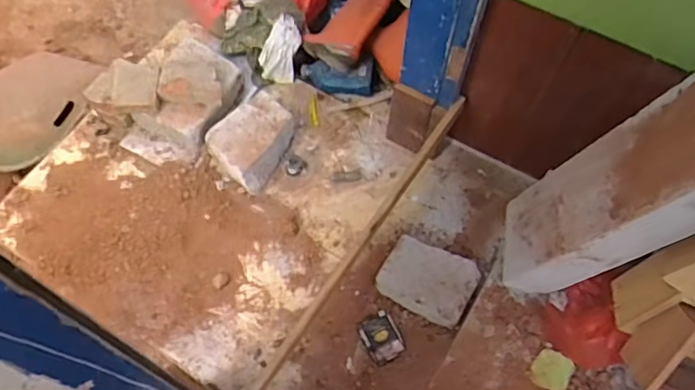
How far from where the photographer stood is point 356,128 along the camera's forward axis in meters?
1.542

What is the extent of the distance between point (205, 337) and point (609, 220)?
877mm

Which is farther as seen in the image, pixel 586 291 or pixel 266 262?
pixel 266 262

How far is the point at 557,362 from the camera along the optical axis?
1.177 metres

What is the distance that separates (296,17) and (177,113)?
0.398 metres

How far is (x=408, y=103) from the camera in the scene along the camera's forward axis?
4.514ft

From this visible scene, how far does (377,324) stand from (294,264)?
0.241 m

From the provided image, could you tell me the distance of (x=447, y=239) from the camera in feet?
4.642

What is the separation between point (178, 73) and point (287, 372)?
0.775 metres

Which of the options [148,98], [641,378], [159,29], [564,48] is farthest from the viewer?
[159,29]

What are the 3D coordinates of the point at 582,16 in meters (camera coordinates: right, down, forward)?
(0.381, -0.290, 0.950)

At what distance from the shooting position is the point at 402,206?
1.466 meters

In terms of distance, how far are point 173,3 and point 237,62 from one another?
550mm

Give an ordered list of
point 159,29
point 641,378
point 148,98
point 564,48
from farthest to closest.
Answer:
point 159,29
point 148,98
point 641,378
point 564,48

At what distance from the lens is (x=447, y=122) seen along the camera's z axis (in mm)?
1323

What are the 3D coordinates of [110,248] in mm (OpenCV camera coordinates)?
(-562, 128, 1384)

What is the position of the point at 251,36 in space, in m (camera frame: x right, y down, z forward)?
(-0.256, -0.422, 1.557)

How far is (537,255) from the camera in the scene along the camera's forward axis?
1.115m

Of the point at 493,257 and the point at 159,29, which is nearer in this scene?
the point at 493,257

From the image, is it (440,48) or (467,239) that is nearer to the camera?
(440,48)

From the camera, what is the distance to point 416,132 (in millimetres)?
1396

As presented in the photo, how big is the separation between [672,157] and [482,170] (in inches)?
27.37

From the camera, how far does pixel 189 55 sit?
1520 mm
